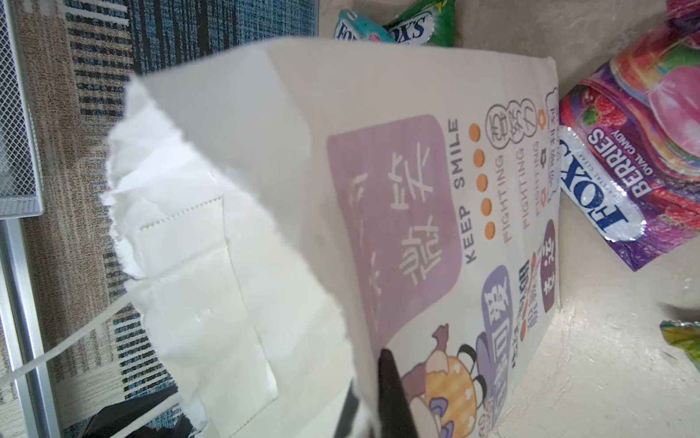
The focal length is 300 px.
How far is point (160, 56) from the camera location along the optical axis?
1.450ft

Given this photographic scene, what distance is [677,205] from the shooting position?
0.17m

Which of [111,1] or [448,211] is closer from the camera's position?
[448,211]

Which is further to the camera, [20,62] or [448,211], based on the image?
[20,62]

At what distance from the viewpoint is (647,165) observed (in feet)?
0.59

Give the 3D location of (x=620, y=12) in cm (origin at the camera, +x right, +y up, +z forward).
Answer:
(20.0, 14.3, 19.6)

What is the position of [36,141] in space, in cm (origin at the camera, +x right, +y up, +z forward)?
(-37.3, 8.9, 38.4)

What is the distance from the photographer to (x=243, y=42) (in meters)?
0.50

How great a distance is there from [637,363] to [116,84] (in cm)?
64.4

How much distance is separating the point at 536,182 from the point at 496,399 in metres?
0.12

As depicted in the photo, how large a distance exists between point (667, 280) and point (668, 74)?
5.41 inches

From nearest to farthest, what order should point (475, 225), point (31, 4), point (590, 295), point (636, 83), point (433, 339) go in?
point (433, 339)
point (475, 225)
point (636, 83)
point (590, 295)
point (31, 4)

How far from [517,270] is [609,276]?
13.9 cm

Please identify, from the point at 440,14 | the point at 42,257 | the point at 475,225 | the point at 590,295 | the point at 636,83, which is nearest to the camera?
the point at 475,225

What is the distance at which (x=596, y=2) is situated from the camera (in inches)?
8.08

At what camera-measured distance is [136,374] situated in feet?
1.80

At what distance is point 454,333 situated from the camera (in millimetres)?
121

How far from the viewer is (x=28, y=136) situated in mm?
360

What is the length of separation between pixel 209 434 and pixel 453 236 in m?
0.20

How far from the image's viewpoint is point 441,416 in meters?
0.12

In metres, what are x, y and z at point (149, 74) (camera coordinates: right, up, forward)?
(-0.285, 0.196, 0.441)

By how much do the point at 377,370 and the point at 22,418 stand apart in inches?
25.21

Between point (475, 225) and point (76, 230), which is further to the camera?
point (76, 230)
